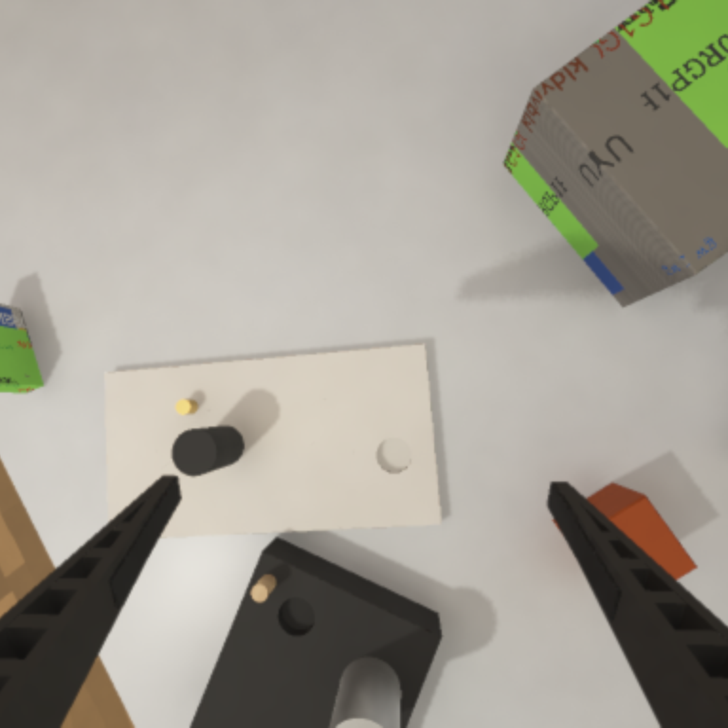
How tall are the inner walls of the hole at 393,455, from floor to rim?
Approx. 0.2 in

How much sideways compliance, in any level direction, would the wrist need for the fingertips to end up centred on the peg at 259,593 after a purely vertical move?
Approx. 3.6 in

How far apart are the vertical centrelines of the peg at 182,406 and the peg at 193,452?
Approx. 1.2 in

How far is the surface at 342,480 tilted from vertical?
Approx. 90 deg

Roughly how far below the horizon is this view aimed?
Approx. 83 deg

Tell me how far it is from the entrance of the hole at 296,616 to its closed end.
Approx. 0.3 in

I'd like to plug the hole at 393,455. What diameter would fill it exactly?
Approx. 0.8 in

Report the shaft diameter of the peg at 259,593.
Approx. 0.3 in

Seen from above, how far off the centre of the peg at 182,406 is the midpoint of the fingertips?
Approx. 4.6 in

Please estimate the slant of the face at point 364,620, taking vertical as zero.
Approx. 90 deg

